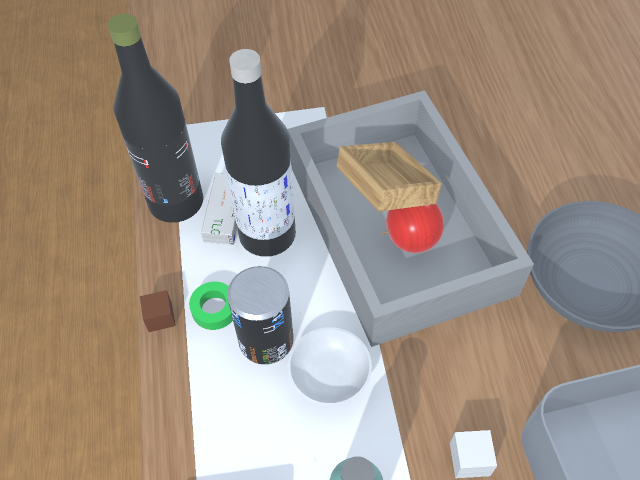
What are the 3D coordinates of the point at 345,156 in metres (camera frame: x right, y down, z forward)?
(0.032, -0.104, 0.891)

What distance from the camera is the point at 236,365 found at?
2.763 ft

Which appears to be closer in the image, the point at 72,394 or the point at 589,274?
the point at 589,274

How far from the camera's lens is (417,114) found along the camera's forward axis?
99.8 centimetres

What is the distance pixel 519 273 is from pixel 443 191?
189 millimetres

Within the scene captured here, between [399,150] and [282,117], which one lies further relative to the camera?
[282,117]

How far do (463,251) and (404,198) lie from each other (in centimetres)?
13.2

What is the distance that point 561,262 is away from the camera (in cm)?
91.1

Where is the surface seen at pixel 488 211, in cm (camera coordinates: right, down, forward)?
(20.6, -3.5, 87.1)

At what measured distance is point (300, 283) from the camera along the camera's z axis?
2.961ft

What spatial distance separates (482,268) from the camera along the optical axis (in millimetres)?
908

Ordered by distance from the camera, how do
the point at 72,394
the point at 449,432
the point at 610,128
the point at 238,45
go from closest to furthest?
the point at 449,432 < the point at 610,128 < the point at 238,45 < the point at 72,394

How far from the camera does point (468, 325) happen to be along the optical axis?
0.869 m

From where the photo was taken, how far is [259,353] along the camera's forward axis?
0.813 m

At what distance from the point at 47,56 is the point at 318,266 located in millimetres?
1836

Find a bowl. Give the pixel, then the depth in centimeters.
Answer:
(329, 366), 83.6 centimeters

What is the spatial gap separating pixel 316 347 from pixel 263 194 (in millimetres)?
191

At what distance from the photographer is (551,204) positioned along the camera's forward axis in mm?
967
